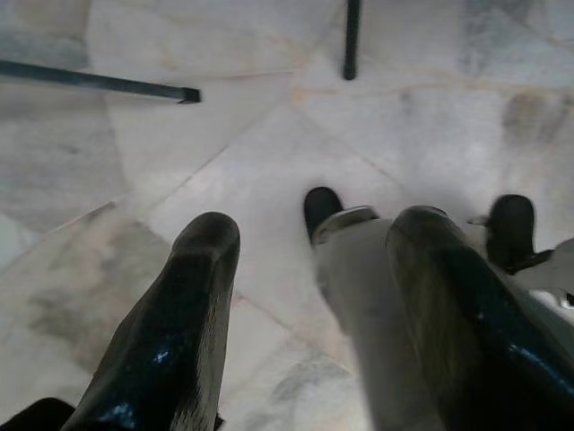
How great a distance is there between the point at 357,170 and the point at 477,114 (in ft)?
0.693

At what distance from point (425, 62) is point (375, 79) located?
83mm

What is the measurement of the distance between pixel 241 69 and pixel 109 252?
384 millimetres

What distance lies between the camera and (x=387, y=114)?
23.09 inches

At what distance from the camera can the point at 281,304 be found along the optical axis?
0.621 metres

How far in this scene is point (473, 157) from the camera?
588 millimetres

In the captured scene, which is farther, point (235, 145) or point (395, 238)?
point (235, 145)

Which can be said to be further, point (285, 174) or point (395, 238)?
point (285, 174)

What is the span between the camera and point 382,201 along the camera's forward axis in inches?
23.67

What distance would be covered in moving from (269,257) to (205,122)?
0.814 ft

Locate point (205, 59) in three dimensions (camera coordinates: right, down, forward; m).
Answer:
(-0.134, -0.255, 0.586)

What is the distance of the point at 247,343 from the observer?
627 mm

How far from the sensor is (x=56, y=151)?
610 mm

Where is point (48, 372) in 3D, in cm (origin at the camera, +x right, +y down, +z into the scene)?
(-43.9, 28.5, 65.8)

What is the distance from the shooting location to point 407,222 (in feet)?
0.310

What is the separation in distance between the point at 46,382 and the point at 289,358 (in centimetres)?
45.3

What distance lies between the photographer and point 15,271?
64.0cm

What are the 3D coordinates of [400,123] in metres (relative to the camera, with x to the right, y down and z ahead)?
(0.183, -0.151, 0.587)

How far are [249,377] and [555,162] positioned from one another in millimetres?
626

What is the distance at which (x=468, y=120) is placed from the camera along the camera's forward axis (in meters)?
0.582
